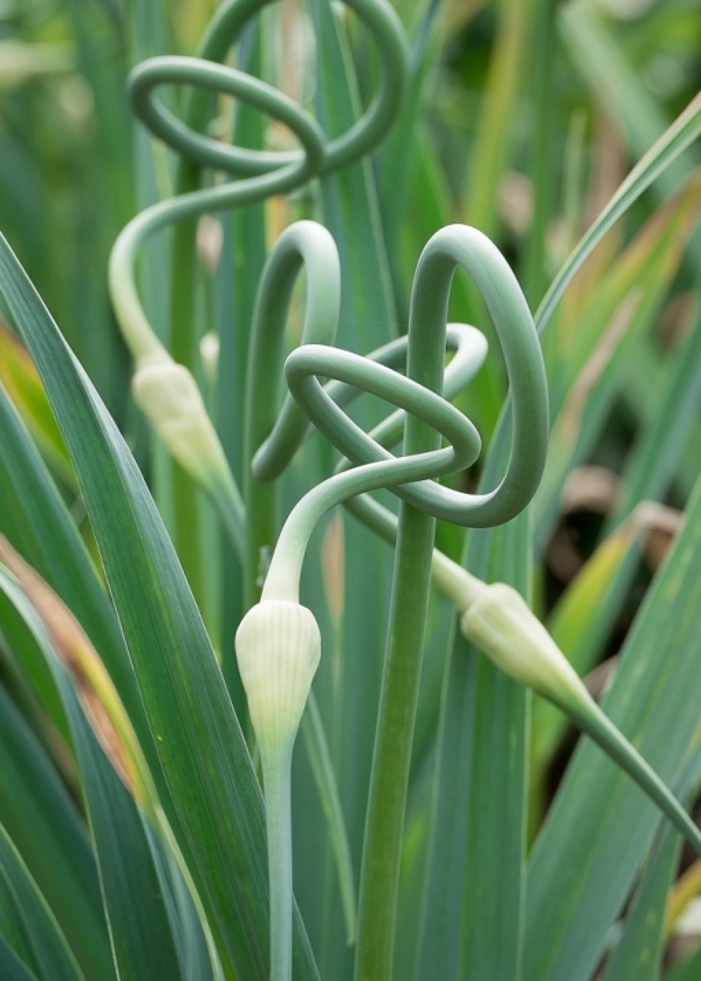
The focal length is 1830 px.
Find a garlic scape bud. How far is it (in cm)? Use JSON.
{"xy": [277, 667], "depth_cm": 39.8}
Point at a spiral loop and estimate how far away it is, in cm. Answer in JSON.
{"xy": [416, 395], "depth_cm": 41.0}
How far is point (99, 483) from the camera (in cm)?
45.5
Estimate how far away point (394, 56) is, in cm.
59.3
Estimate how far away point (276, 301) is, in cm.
50.3
